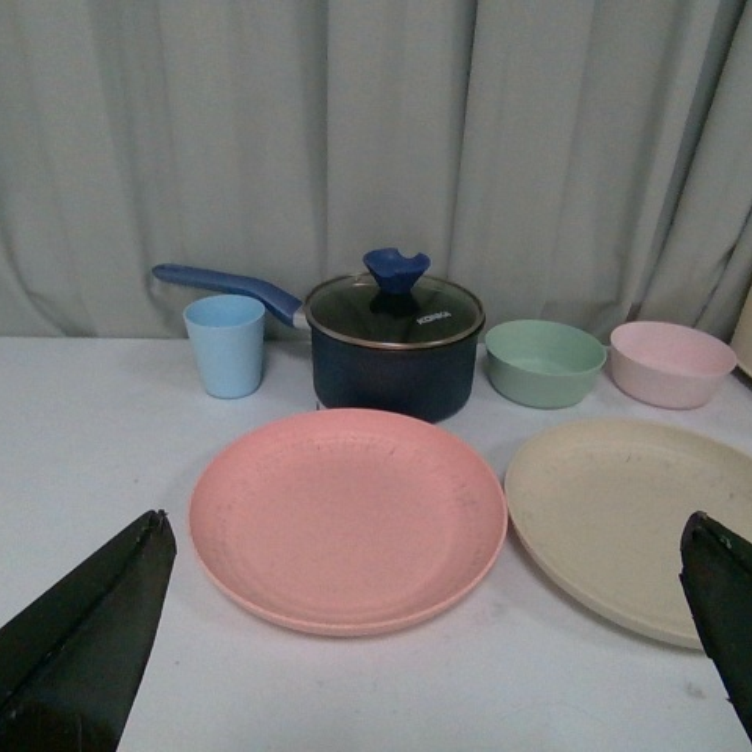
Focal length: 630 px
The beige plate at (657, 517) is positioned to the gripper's right.
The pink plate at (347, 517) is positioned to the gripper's left.
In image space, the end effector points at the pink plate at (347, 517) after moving down.
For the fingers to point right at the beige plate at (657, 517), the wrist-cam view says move down.
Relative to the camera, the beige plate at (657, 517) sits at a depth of 470 mm.
